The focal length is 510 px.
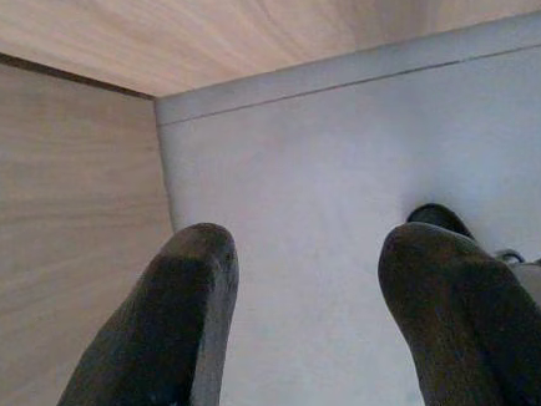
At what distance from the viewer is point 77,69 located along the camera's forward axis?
50.9 cm

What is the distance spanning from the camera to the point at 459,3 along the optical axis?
1.639 ft

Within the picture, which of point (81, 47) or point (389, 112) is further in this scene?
point (389, 112)

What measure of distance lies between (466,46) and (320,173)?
0.24 metres

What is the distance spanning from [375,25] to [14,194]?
0.39m

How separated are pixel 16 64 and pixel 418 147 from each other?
462 mm

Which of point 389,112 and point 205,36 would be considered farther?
point 389,112

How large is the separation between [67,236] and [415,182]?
0.42m

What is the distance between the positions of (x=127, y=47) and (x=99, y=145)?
144mm

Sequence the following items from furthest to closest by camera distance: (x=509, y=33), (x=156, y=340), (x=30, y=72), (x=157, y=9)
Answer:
(x=509, y=33) → (x=30, y=72) → (x=157, y=9) → (x=156, y=340)

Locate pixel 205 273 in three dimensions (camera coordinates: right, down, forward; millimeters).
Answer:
(-9, 10, 73)

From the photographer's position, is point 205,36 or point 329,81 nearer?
point 205,36

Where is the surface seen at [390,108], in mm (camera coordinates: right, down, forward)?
(155, -121, 653)

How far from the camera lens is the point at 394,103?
0.65 meters

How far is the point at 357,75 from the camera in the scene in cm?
65.9

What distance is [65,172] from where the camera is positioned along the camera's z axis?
1.676ft

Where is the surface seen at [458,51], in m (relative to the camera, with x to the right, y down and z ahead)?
(0.233, -0.188, 0.627)

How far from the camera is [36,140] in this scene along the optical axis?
477 mm

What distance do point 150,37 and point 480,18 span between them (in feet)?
1.20

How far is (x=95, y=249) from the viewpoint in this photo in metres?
0.54

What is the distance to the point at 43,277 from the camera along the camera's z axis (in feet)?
1.52

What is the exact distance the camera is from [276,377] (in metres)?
0.73

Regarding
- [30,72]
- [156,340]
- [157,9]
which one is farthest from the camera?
[30,72]
